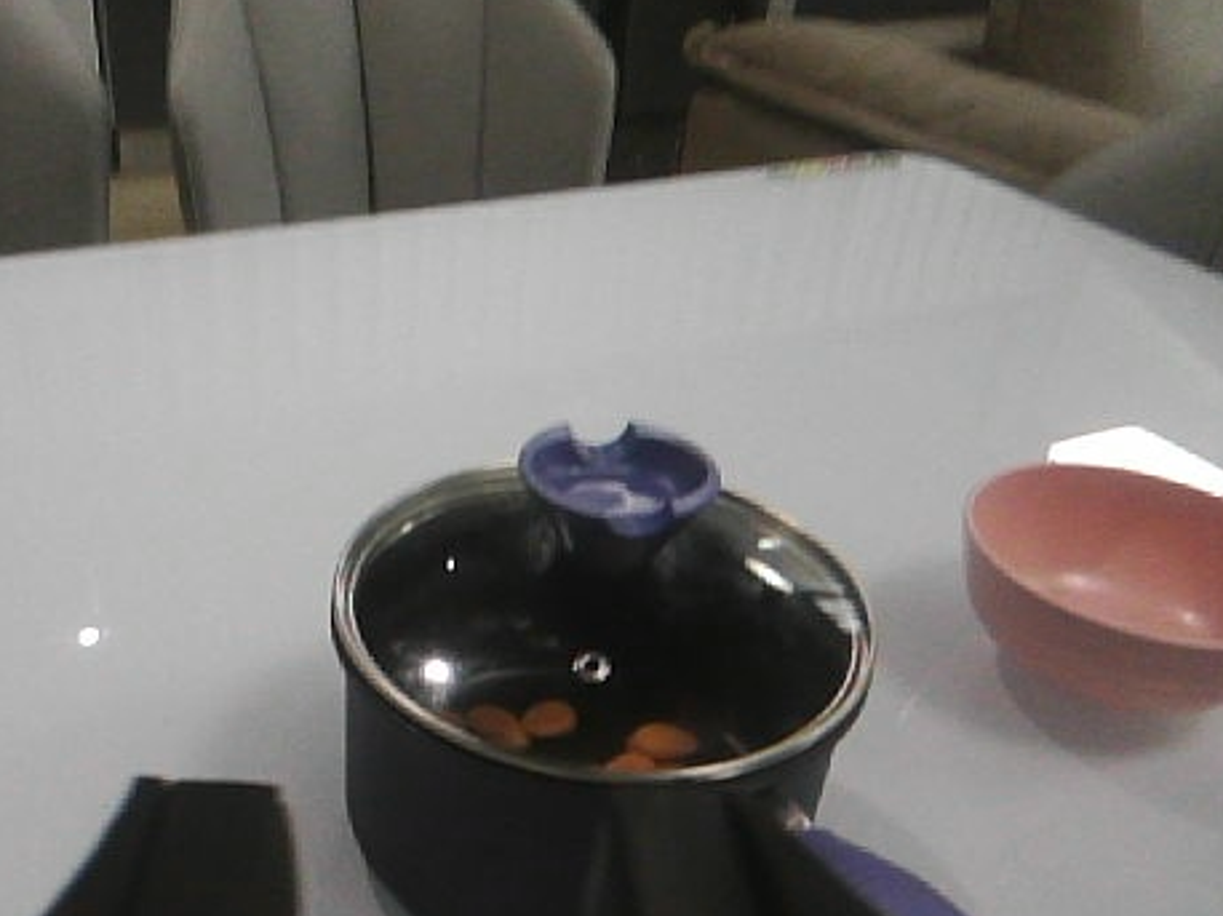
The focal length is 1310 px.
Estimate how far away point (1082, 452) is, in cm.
71.7
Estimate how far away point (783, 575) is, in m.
0.441
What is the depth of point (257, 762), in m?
0.480
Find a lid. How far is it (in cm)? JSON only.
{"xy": [580, 612], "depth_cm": 48.8}
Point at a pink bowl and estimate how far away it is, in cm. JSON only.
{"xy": [1144, 591], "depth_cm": 56.9}
